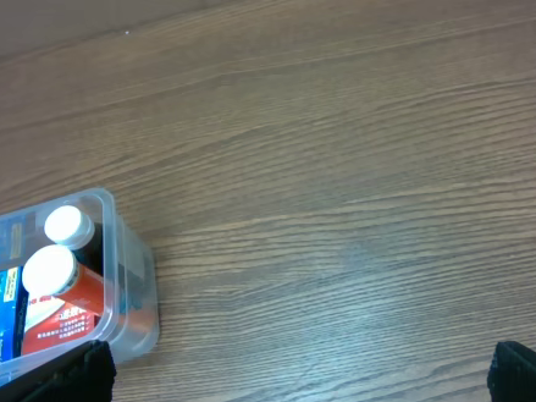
In this image, is the bottle at [56, 276] narrower than 0.7 inches?
[A] Yes
[B] No
Answer: B
Camera distance of the bottle at [56, 276]?
[A] 4.3 inches
[B] 10.1 inches
[C] 6.6 inches
[D] 2.8 inches
Answer: B
